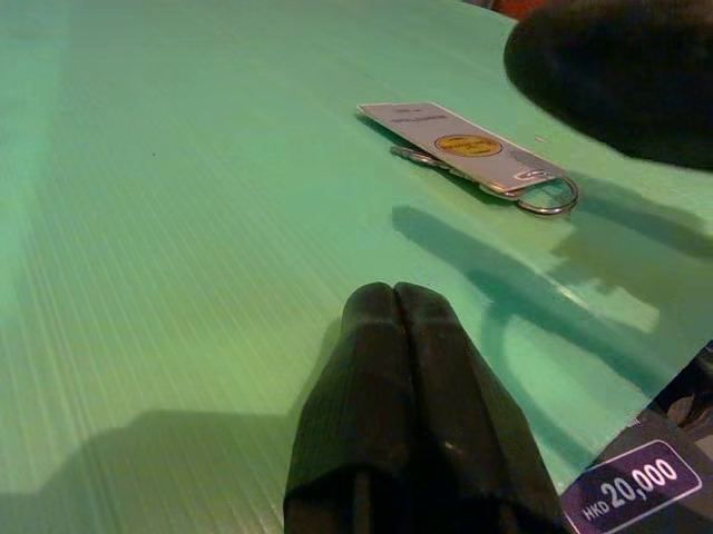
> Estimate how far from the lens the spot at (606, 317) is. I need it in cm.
About 13.7 cm
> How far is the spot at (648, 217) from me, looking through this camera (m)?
About 0.187 m
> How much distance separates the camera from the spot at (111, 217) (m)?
About 0.141 m
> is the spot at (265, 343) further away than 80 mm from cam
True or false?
True
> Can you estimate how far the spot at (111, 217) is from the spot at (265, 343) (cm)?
About 7.1 cm
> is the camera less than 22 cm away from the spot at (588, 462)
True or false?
True
